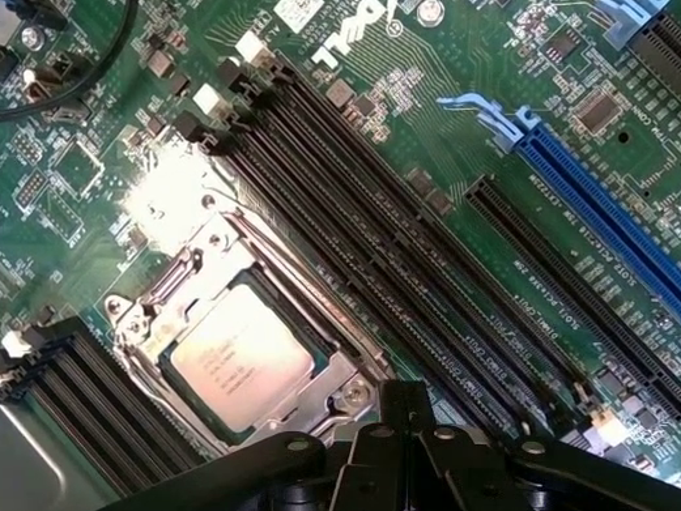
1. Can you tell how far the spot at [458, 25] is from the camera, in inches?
I'd say 6.0 inches.
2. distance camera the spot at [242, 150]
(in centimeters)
Maybe 17.1 centimeters.
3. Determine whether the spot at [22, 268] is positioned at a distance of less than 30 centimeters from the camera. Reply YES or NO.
YES
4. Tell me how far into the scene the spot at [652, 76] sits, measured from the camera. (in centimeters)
It's roughly 14.0 centimeters from the lens.
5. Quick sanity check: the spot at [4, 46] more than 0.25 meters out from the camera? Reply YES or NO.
NO
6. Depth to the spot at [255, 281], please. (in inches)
I'd estimate 6.8 inches.
